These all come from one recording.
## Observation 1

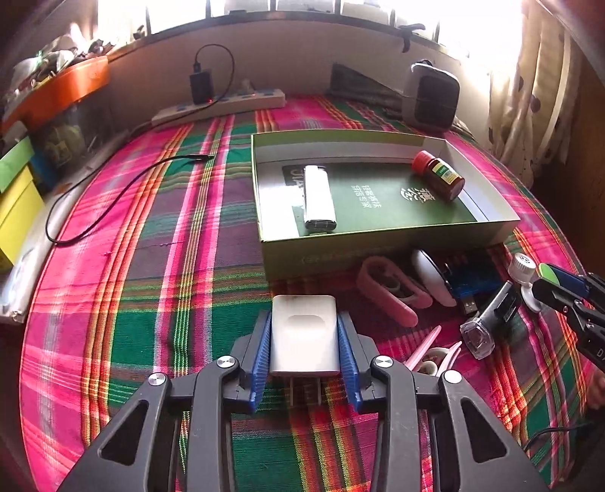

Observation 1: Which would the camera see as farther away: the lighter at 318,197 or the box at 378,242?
the lighter

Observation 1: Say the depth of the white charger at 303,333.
10.6 centimetres

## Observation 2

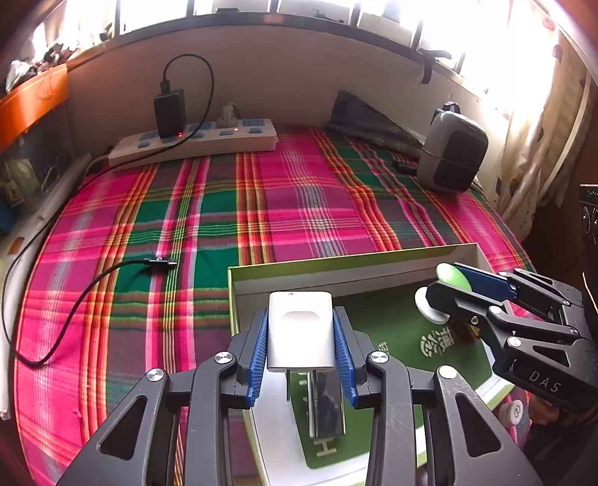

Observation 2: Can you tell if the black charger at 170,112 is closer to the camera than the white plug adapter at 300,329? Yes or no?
no

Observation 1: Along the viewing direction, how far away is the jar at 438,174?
19.5 centimetres

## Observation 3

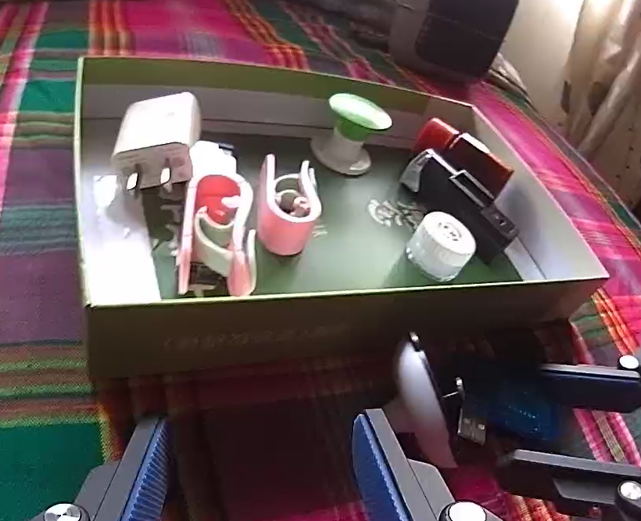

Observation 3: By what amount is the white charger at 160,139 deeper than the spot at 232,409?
3.6 centimetres

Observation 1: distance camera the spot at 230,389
6.9 centimetres

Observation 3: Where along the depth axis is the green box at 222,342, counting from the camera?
13.5 centimetres

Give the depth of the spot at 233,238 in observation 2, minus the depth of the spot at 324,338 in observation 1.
9.4 centimetres

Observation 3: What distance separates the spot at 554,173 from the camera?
40.0 centimetres

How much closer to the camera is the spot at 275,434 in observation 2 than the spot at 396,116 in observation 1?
27.6 centimetres

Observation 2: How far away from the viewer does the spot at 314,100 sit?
35.3 centimetres

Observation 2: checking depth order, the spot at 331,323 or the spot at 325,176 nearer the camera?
the spot at 331,323

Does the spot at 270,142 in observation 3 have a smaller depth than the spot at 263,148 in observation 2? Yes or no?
yes

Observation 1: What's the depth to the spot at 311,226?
16.5 centimetres

